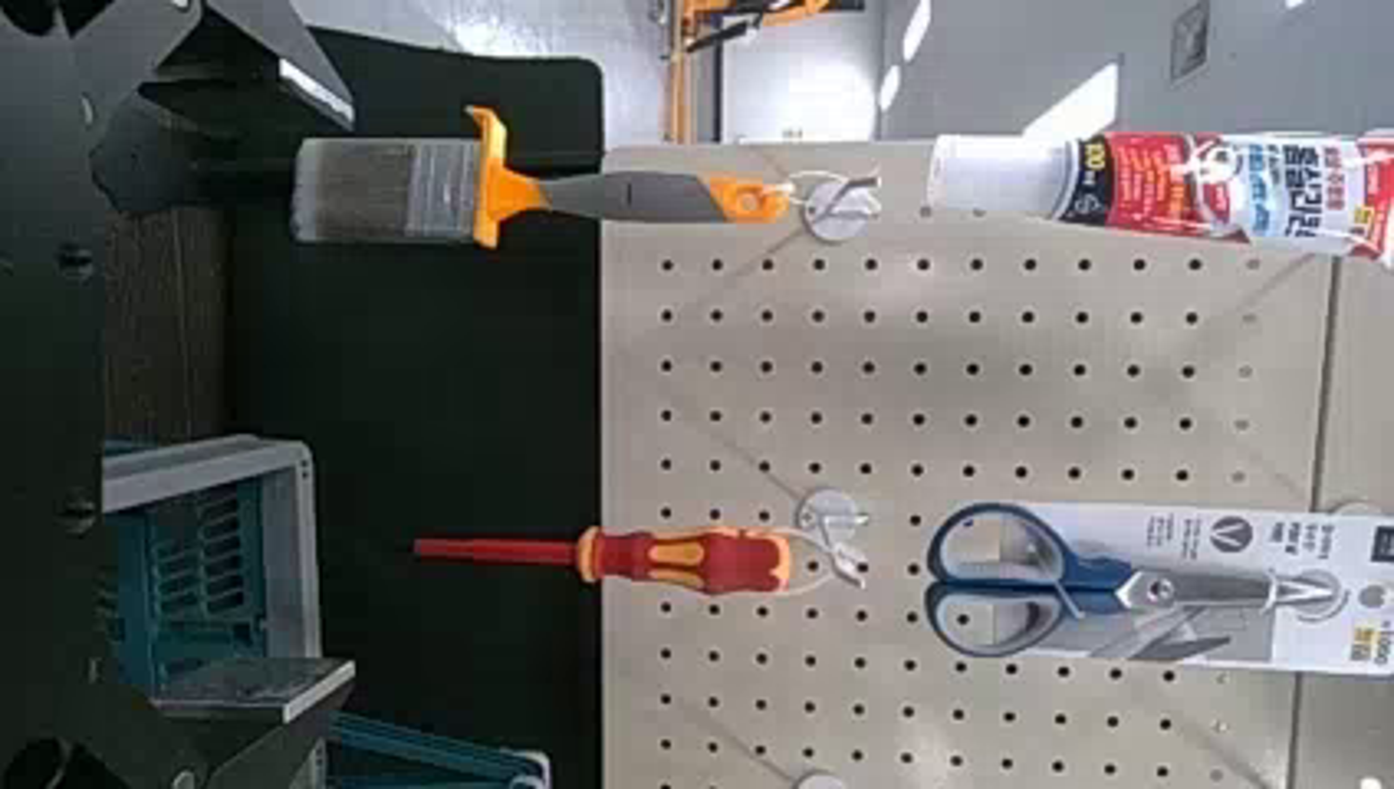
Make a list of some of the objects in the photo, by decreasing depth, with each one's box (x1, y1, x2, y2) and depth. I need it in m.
1. white pegboard hook: [796, 490, 871, 588], 0.412 m
2. beige pegboard: [602, 145, 1328, 789], 0.404 m
3. white pegboard hook: [789, 171, 881, 243], 0.393 m
4. red screwdriver: [414, 526, 792, 595], 0.333 m
5. teal plastic crate: [99, 480, 266, 694], 0.326 m
6. blue-handled scissors: [927, 503, 1335, 658], 0.315 m
7. red and white tube: [927, 132, 1394, 266], 0.289 m

